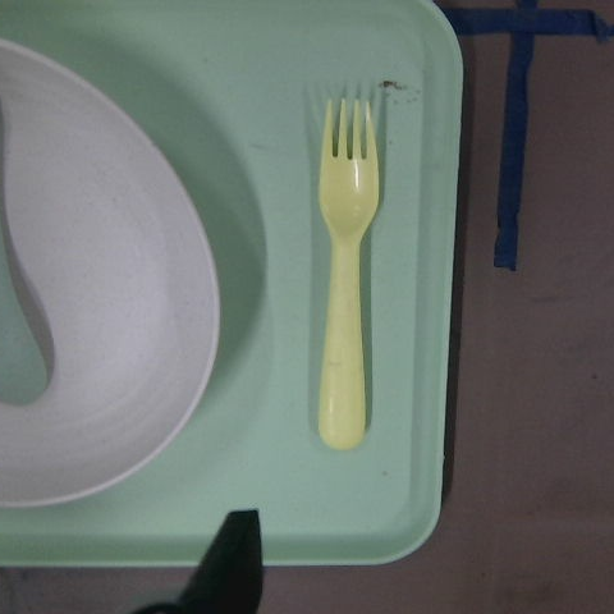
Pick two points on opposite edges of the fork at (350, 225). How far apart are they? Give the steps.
Real size ~ 15.9 cm
Opposite edges: (350, 99), (350, 448)
Apparent size = 448 - 99 = 349 px
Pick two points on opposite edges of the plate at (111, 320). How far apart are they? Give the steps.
Real size ~ 17.2 cm
Opposite edges: (101, 92), (101, 490)
Apparent size = 490 - 92 = 398 px
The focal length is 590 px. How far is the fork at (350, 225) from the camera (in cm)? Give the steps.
Distance from the camera = focal length * real size / apparent size = 590 * 15.9 / 349 = 26.9 cm
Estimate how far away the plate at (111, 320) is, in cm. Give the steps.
Distance from the camera = focal length * real size / apparent size = 590 * 17.2 / 398 = 25.5 cm
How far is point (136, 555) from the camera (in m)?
0.303
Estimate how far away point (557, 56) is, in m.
0.245
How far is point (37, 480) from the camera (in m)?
0.284
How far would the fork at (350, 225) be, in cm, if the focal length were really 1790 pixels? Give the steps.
Distance from the camera = focal length * real size / apparent size = 1790 * 15.9 / 349 = 81.6 cm
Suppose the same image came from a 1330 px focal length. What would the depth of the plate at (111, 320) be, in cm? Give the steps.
Distance from the camera = focal length * real size / apparent size = 1330 * 17.2 / 398 = 57.5 cm
